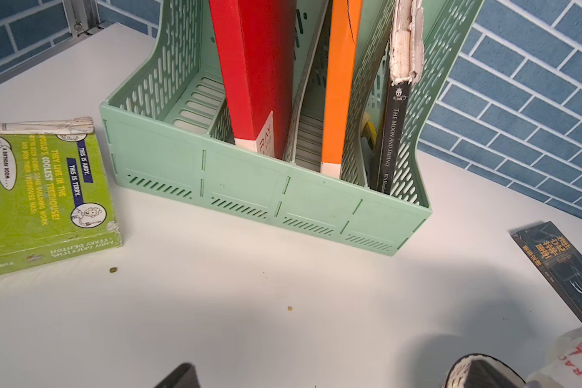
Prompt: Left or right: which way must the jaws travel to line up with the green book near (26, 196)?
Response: Left

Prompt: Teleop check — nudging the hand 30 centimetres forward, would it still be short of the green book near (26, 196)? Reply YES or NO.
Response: NO

